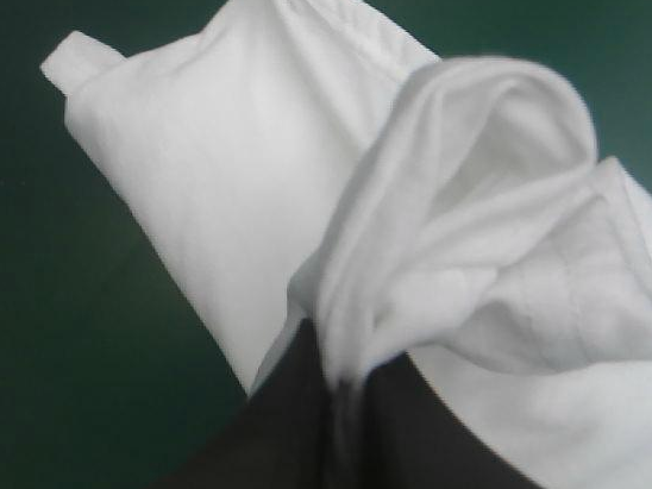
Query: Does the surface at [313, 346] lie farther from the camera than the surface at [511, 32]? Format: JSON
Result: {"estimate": false}
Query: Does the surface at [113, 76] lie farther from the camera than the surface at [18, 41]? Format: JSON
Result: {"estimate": false}
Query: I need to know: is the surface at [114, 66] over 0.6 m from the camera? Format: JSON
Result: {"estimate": false}
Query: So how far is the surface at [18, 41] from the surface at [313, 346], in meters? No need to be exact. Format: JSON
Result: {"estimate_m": 0.31}
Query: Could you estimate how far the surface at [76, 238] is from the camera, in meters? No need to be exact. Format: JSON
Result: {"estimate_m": 0.29}
